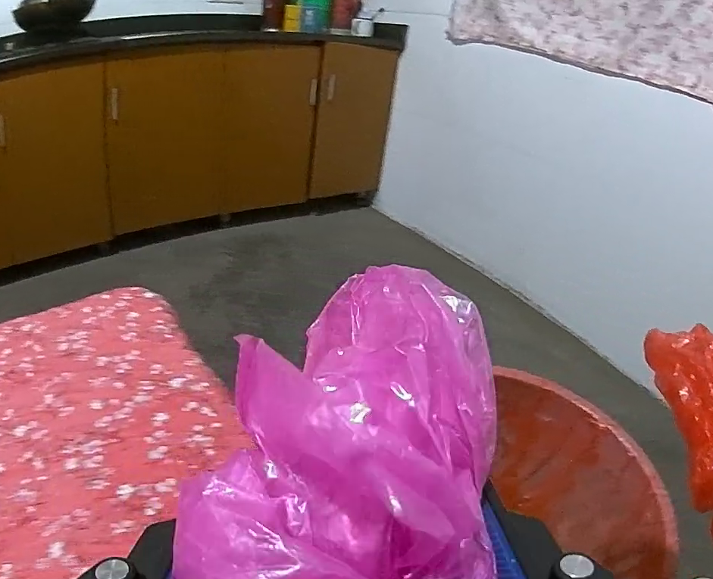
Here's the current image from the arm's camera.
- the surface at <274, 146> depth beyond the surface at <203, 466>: 143.5 cm
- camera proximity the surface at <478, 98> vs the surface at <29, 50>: the surface at <29, 50>
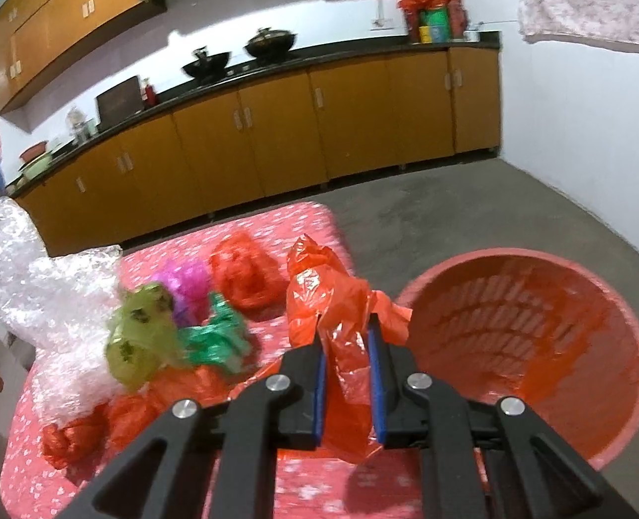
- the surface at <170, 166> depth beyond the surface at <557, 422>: 126.6 cm
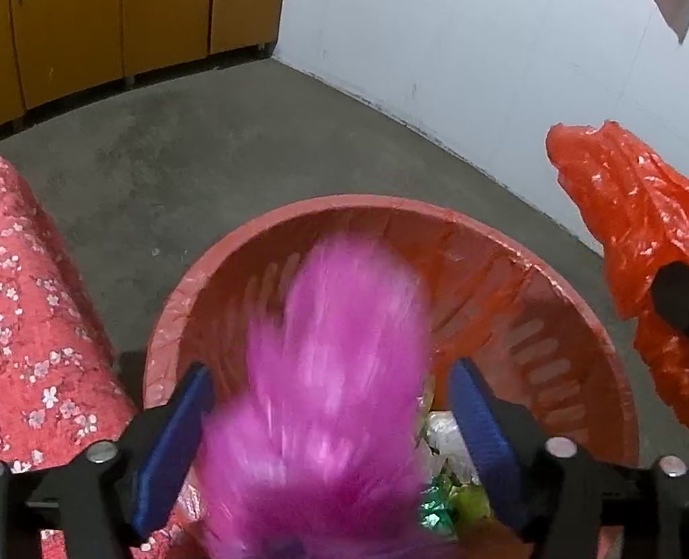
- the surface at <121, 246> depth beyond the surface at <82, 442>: 72.5 cm
